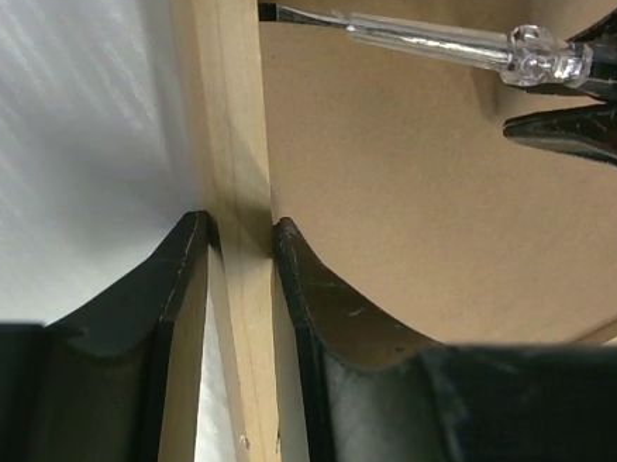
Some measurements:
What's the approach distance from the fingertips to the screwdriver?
0.8 inches
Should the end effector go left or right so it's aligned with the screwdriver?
right
